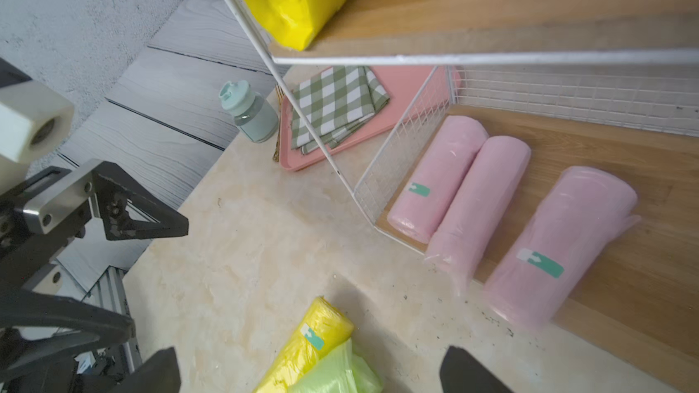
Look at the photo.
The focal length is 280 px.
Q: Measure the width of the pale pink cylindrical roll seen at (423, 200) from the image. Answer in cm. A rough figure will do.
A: 4 centimetres.
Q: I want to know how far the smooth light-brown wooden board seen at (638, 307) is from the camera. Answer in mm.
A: 204 millimetres.
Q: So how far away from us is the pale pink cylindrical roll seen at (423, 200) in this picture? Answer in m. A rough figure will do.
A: 0.28 metres.
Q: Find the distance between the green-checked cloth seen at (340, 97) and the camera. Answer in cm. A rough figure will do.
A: 49 centimetres.
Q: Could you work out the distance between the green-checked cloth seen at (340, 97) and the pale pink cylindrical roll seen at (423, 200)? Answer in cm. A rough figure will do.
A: 27 centimetres.
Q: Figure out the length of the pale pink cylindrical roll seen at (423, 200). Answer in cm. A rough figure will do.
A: 13 centimetres.
